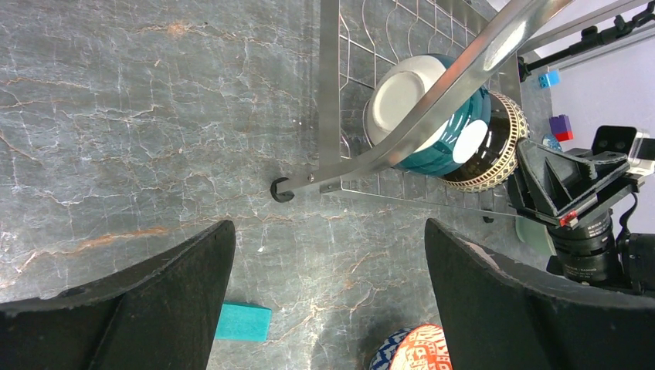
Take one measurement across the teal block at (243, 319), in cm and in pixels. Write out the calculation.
Physical span ≈ 2.7 cm
Edge pixels: (242, 340), (244, 304)
Span in pixels = sqrt((244 - 242)^2 + (340 - 304)^2) = 36 px
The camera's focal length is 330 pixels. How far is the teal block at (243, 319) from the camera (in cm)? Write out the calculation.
Distance from the camera = focal length * physical span / span in pixels = 330 * 2.7 / 36 = 24.8 cm
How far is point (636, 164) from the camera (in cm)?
35.1
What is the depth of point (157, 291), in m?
0.083
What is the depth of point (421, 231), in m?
0.435
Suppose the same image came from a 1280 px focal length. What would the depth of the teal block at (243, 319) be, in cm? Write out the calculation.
Distance from the camera = focal length * physical span / span in pixels = 1280 * 2.7 / 36 = 96.0 cm
